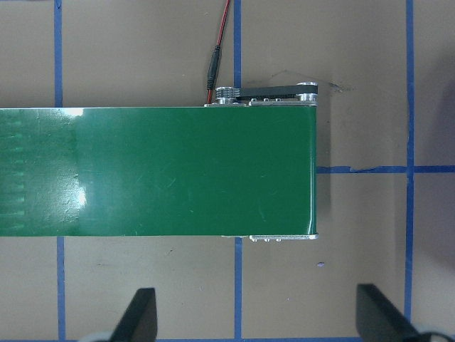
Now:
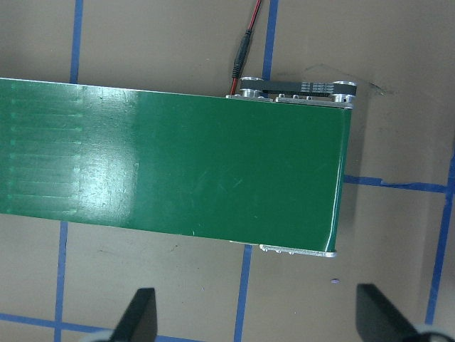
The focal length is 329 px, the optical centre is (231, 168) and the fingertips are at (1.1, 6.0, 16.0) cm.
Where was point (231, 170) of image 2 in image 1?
[212, 170]
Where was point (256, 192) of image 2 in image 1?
[237, 188]
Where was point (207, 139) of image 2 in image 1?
[189, 145]
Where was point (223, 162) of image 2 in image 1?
[205, 164]
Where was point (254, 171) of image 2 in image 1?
[234, 169]
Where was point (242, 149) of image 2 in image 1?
[222, 150]
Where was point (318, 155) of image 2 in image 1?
[292, 150]
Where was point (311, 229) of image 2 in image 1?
[293, 216]
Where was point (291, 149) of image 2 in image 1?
[267, 147]
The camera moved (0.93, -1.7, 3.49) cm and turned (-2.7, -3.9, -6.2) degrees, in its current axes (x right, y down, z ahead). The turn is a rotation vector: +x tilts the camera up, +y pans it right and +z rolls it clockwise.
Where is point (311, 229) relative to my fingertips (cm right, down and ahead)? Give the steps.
Same point in image 1: (293, 216)
Lens distortion: small
Corrected for the turn = (293, 216) rotated by (2.7, 3.9, 6.2) degrees = (311, 209)
Parallax in y = 209 - 229 = -20 px
Pixels from centre = 209 - 168 = 41 px
Depth = (focal length * move down - pixels from centre * move ahead) / parallax = (329 * (-1.7) - 41 * 3.49) / (-20) = (-559.3 - 143.09) / (-20) = -702.39 / (-20) = 35.1 cm
Right of the camera = (x - centre x) * depth / focal length = (311 - 231) * 35.1 / 329 = 8.5 cm
Down from the camera = (y - centre y) * depth / focal length = (229 - 168) * 35.1 / 329 = 6.5 cm
From the fingertips = (right, down, depth) - fingertips = (8.5, 6.5, 35.1) - (1.1, 6.0, 16.0) = (7.4, 0.5, 19.1) cm
Between the fingers? no
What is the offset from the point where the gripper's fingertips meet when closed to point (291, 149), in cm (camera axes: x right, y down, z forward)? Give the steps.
Same point in image 1: (267, 147)
Lens distortion: small, but the point shifts too little to triangulate reliably
Estimated depth ~ 34.0 cm
Right of the camera = (x - centre x) * depth / focal length = (291 - 231) * 34.0 / 329 = 6.2 cm
Down from the camera = (y - centre y) * depth / focal length = (149 - 168) * 34.0 / 329 = -2.0 cm
From the fingertips = (right, down, depth) - fingertips = (6.2, -2.0, 34.0) - (1.1, 6.0, 16.0) = (5.1, -8.0, 18.0) cm
Between the fingers? no
